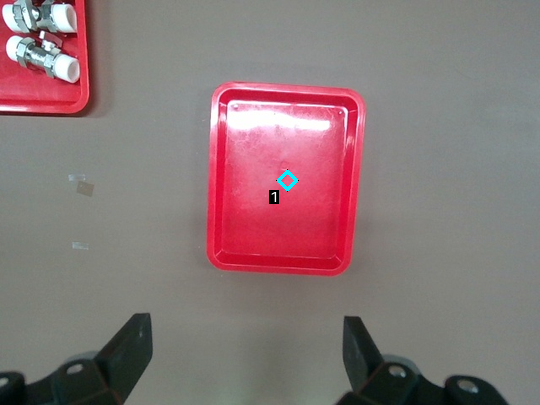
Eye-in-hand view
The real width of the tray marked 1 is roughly 263 mm.
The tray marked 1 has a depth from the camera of 604 mm.
